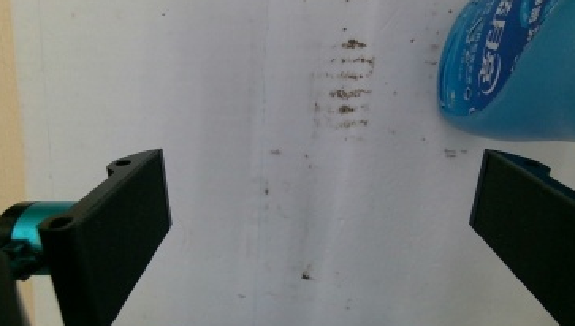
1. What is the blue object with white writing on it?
It is a bottle.
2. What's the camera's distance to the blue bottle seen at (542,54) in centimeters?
12.0
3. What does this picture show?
Two black gripper jaws are open over a pale surface with dark specks and smudges, with part of a blue bottle at the upper right.
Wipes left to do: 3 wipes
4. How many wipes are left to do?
There are 3 wipes left to do.
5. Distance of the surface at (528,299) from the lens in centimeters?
25.8
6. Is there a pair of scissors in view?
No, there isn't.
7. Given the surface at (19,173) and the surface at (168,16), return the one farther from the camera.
surface at (19,173)
